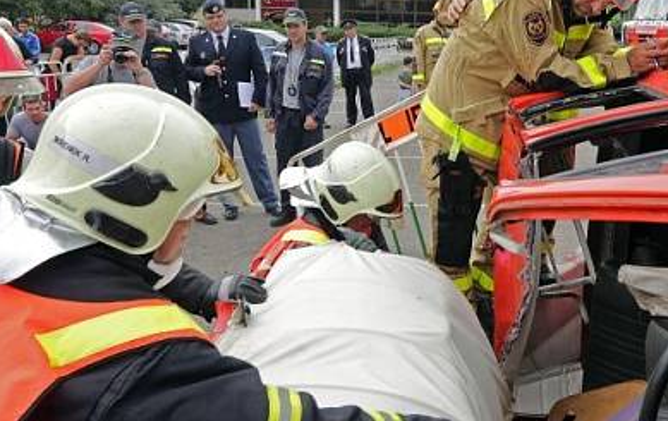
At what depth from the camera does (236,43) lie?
8119 millimetres

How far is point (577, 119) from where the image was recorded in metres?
2.43

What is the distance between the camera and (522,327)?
2735 millimetres

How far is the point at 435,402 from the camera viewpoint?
6.30 ft

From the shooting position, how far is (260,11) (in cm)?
5735

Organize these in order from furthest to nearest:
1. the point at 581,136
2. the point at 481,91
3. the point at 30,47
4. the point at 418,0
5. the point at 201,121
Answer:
1. the point at 418,0
2. the point at 30,47
3. the point at 481,91
4. the point at 581,136
5. the point at 201,121

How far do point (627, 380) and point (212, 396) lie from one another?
1.56 metres

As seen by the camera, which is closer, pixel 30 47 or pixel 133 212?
pixel 133 212

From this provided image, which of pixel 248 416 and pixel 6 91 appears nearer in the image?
pixel 248 416

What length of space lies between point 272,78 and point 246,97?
5.71 ft

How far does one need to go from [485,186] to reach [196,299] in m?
1.67

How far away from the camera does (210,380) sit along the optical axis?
61.2 inches

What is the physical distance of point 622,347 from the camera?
263 centimetres

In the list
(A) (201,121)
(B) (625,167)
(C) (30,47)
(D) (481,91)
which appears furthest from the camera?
(C) (30,47)

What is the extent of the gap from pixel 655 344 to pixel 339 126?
1256 centimetres

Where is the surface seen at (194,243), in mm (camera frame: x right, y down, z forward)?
(-1120, 275, 6963)

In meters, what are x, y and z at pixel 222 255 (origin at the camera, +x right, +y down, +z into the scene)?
(-0.85, 0.35, 6.57)

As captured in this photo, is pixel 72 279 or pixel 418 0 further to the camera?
pixel 418 0

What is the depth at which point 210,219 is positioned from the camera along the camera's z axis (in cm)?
775

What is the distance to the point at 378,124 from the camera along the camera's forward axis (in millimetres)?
4982

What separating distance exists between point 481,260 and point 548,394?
0.70m

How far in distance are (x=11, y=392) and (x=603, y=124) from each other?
165cm

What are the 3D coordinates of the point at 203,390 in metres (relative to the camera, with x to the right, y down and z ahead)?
(-0.23, 0.33, 1.53)
